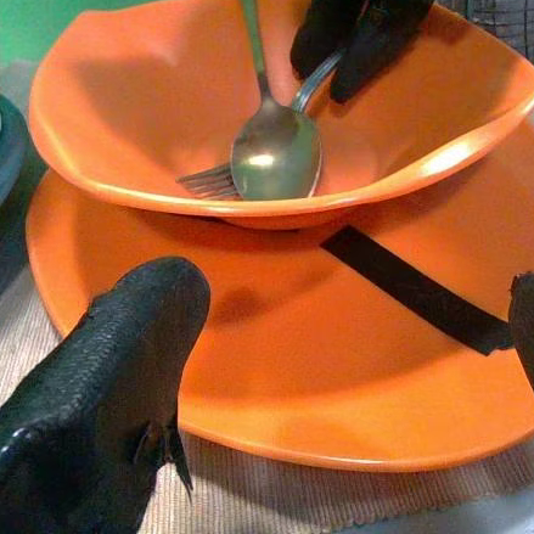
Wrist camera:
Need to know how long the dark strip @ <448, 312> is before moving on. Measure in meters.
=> About 0.072 meters.
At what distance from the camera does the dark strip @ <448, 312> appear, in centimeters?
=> It's roughly 16.1 centimeters from the lens.
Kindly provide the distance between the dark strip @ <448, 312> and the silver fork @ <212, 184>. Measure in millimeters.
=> Roughly 108 millimeters.
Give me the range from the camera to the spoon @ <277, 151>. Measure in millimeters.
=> It's 199 millimeters away.
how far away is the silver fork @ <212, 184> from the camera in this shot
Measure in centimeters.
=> Looks like 20.6 centimeters.
